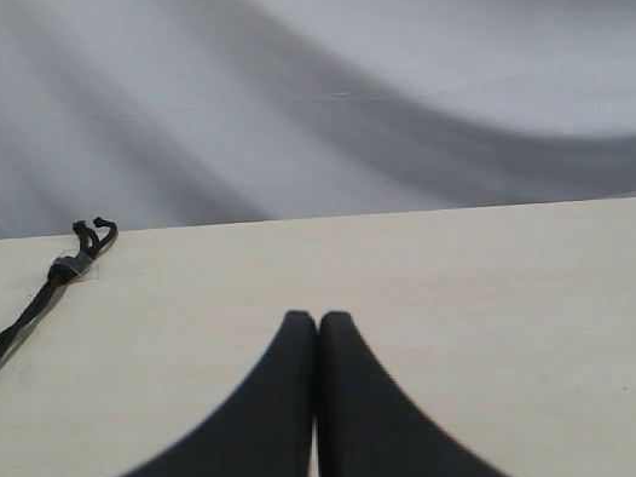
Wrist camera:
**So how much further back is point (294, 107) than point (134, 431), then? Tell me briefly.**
15.6 inches farther.

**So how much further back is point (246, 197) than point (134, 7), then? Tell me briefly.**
5.7 inches farther.

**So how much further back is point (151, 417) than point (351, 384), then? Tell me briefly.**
13.5 inches farther.

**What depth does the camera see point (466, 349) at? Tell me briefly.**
I'd say 18.5 inches.

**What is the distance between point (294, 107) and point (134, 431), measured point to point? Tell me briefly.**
About 20.2 inches, straight-line.

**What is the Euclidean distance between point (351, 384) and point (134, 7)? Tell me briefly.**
About 30.6 inches, straight-line.

